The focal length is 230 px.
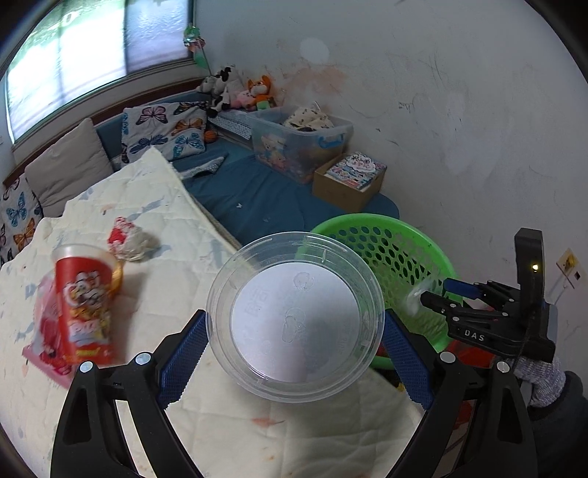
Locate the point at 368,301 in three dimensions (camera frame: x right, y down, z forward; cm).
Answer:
(4.0, 2.7, 11.3)

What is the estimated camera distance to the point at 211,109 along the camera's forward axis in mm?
1244

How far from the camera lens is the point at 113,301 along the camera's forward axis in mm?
209

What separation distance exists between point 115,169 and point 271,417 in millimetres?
1585

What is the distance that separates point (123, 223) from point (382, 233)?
419 mm

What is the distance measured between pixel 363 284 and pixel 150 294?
0.761 ft

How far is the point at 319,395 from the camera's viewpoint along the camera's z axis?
0.317ft

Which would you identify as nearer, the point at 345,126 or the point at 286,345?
the point at 286,345

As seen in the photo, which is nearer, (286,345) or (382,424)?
(286,345)

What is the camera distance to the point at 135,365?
62 mm

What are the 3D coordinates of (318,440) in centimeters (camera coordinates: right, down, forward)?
(2.1, 15.9, 13.9)

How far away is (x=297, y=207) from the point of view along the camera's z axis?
2.700 feet

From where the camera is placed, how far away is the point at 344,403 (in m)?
0.162

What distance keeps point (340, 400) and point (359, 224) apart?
29.6 centimetres

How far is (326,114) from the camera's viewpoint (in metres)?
0.946

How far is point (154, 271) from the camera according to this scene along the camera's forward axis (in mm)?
245

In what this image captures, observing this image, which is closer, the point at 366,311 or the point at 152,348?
the point at 366,311
